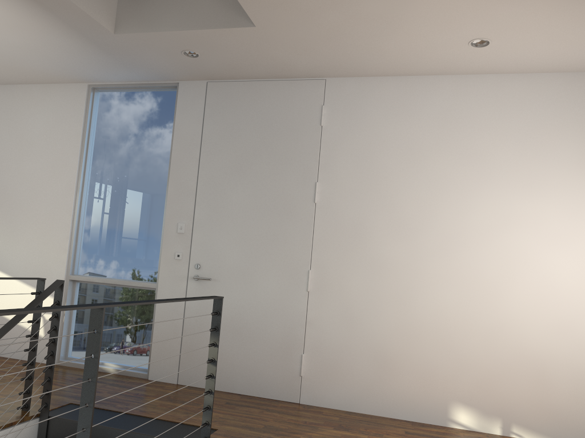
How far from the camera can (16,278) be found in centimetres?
256

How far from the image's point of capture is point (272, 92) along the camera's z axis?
140 inches

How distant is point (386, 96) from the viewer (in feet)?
11.0

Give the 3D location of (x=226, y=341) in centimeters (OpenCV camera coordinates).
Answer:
(-45, 75, 348)

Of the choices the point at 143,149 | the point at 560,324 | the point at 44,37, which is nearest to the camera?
the point at 560,324

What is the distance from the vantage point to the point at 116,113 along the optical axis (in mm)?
3977

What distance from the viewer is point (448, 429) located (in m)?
3.02

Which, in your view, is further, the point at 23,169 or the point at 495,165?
the point at 23,169

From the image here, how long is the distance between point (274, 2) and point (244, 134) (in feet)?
3.83

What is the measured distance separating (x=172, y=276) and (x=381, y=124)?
181 centimetres

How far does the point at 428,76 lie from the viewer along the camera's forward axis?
10.8ft

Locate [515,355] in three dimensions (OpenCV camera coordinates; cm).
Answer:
(132, 73, 300)

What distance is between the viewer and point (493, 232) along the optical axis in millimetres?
3096

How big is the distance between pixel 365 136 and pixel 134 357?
2.32 m

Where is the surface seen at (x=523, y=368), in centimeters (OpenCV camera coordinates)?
(136, 80, 298)

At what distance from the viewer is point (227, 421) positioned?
281 cm

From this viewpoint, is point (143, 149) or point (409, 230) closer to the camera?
point (409, 230)

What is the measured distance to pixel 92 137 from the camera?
4.01m

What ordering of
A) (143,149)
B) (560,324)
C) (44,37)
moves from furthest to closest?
(143,149), (44,37), (560,324)

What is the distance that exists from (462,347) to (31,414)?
2.45 metres

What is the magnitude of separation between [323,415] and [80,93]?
3035 mm

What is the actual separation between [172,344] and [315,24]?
232 cm

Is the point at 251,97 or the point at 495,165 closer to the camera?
the point at 495,165
